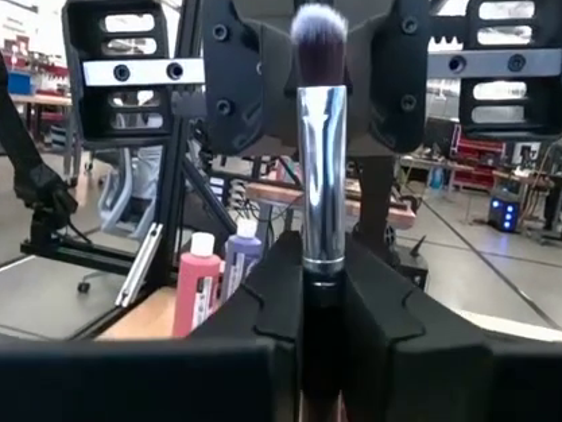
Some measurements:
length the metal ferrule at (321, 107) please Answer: 3.6 cm
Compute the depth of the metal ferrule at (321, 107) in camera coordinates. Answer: 8.3 cm
